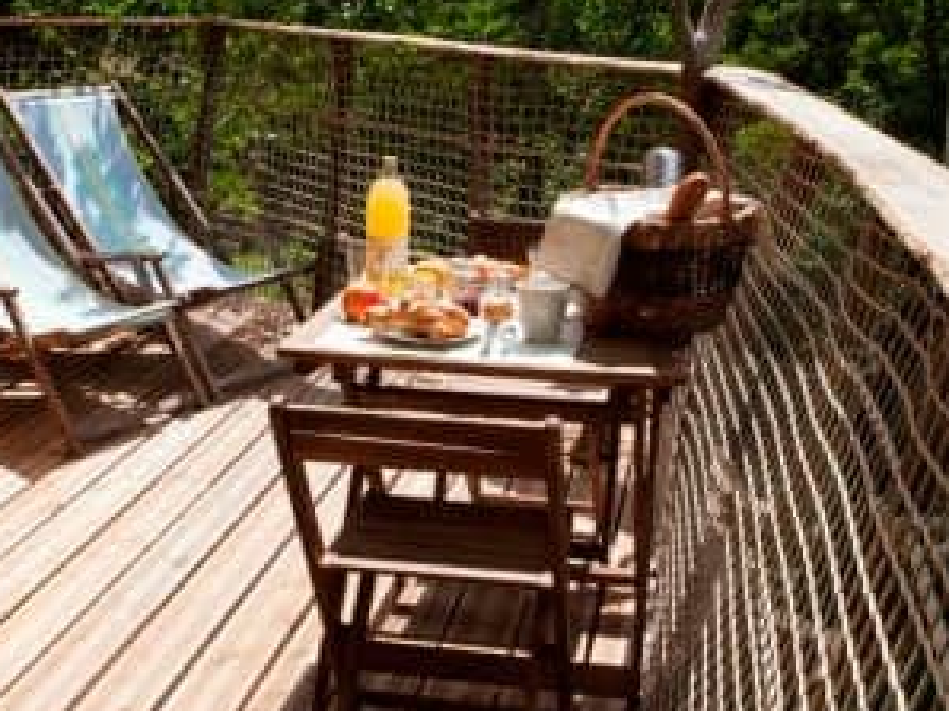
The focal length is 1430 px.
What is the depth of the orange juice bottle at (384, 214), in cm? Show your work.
Edge pixels: (387, 155), (387, 287)
Actual size ≈ 31.6 cm
Apparent size = 287 - 155 = 132 px
Distance from the camera = focal length * actual size / apparent size = 1430 * 31.6 / 132 = 342.3 cm
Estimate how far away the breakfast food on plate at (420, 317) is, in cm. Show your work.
Edge pixels: (369, 313), (471, 325)
Actual size ≈ 21.9 cm
Apparent size = sqrt((471 - 369)^2 + (325 - 313)^2) = 103 px
Distance from the camera = focal length * actual size / apparent size = 1430 * 21.9 / 103 = 304.0 cm
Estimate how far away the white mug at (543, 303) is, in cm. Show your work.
Edge pixels: (542, 271), (542, 345)
Actual size ≈ 15.8 cm
Apparent size = 345 - 271 = 74 px
Distance from the camera = focal length * actual size / apparent size = 1430 * 15.8 / 74 = 305.3 cm
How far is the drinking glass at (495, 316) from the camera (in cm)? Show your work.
Edge pixels: (498, 276), (495, 357)
Actual size ≈ 18.3 cm
Apparent size = sqrt((498 - 495)^2 + (357 - 276)^2) = 81 px
Distance from the camera = focal length * actual size / apparent size = 1430 * 18.3 / 81 = 323.1 cm
